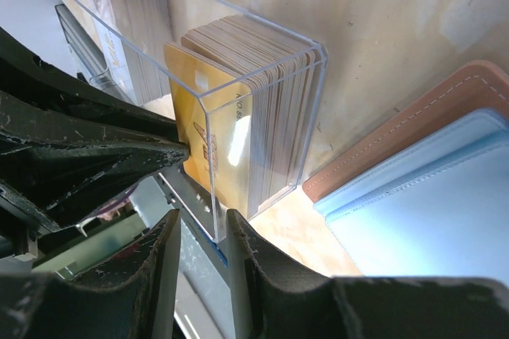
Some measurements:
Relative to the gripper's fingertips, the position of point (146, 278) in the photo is lower.
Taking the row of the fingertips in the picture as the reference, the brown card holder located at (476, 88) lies above it.
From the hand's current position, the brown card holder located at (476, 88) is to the right.
